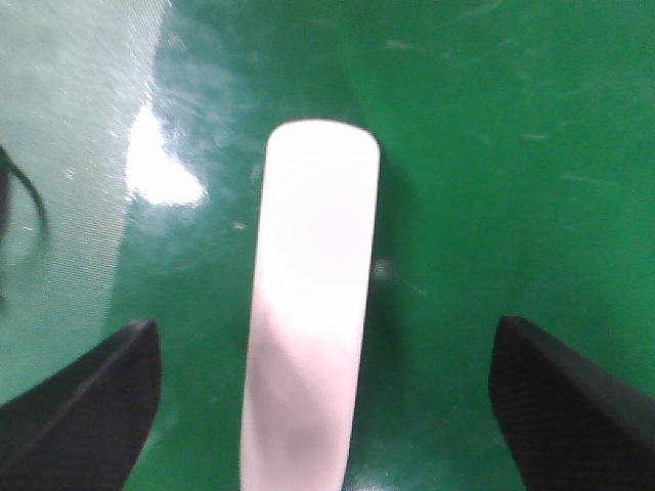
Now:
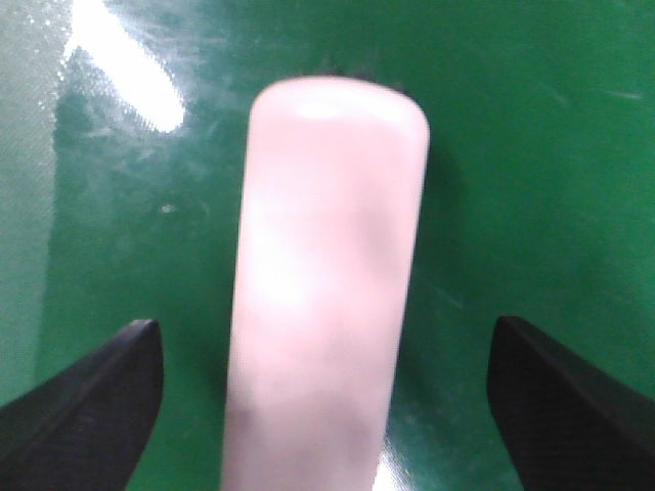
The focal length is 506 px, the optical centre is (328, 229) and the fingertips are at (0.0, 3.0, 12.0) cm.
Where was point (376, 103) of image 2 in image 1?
[344, 135]
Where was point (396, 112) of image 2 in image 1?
[357, 140]
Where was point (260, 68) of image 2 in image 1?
[274, 122]
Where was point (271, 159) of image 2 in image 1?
[279, 181]
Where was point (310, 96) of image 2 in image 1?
[303, 132]
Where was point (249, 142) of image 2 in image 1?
[264, 169]
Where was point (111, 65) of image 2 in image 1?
[171, 124]
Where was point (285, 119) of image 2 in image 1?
[287, 150]
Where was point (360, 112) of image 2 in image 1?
[334, 141]
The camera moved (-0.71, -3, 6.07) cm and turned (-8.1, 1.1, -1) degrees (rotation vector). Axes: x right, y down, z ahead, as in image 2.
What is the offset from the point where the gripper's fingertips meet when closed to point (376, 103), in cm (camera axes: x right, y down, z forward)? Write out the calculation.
In image 1: (344, 135)
Lens distortion: small
Without the rotation = (344, 135) rotated by (8.1, -1.1, 1) degrees = (337, 59)
Disparity in y = 59 - 103 = -44 px
Pixels from centre = 59 - 229 = -170 px
Depth = (focal length × move down - pixels from centre × move ahead) / disparity = (506 × (-3) - (-170) × 6.07) / (-44) = (-1518 - (-1031.9)) / (-44) = -486.1 / (-44) = 11.0 cm
Right of the camera = (x - centre x) × depth / focal length = (376 - 328) × 11.0 / 506 = 1.0 cm
Down from the camera = (y - centre y) × depth / focal length = (103 - 229) × 11.0 / 506 = -2.7 cm
Offset = (right, down, depth) - fingertips = (1.0, -2.7, 11.0) - (0.0, 3.0, 12.0) = (1.0, -5.7, -1.0) cm
Between the fingers? no
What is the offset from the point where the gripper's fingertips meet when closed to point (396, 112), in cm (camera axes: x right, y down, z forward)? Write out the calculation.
In image 1: (357, 140)
Lens distortion: small
Without the rotation = (357, 140) rotated by (8.1, -1.1, 1) degrees = (350, 64)
Disparity in y = 64 - 112 = -48 px
Pixels from centre = 64 - 229 = -165 px
Depth = (focal length × move down - pixels from centre × move ahead) / disparity = (506 × (-3) - (-165) × 6.07) / (-48) = (-1518 - (-1001.55)) / (-48) = -516.45 / (-48) = 10.8 cm
Right of the camera = (x - centre x) × depth / focal length = (396 - 328) × 10.8 / 506 = 1.5 cm
Down from the camera = (y - centre y) × depth / focal length = (112 - 229) × 10.8 / 506 = -2.5 cm
Offset = (right, down, depth) - fingertips = (1.5, -2.5, 10.8) - (0.0, 3.0, 12.0) = (1.5, -5.5, -1.2) cm
Between the fingers? no
